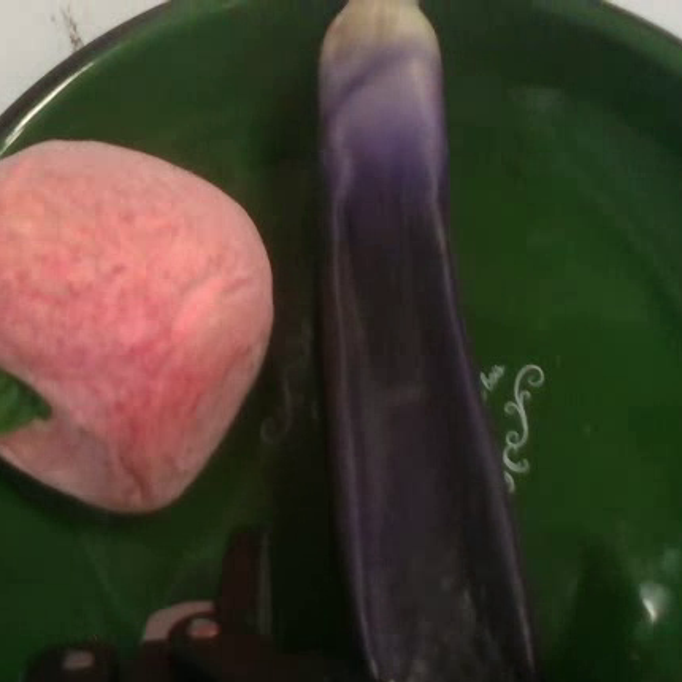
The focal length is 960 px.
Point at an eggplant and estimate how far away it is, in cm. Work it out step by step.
Pixel: (427, 530)
Edge pixels: (321, 363), (467, 340)
Apparent size = sqrt((467 - 321)^2 + (363 - 340)^2) = 148 px
Actual size ≈ 3.1 cm
Depth = focal length * actual size / apparent size = 960 * 3.1 / 148 = 20.1 cm
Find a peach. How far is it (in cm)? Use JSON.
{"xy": [88, 265], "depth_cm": 17.4}
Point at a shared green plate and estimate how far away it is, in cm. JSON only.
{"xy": [632, 186], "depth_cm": 24.5}
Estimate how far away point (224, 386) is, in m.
0.192
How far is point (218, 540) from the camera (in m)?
0.221
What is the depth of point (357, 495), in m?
0.190
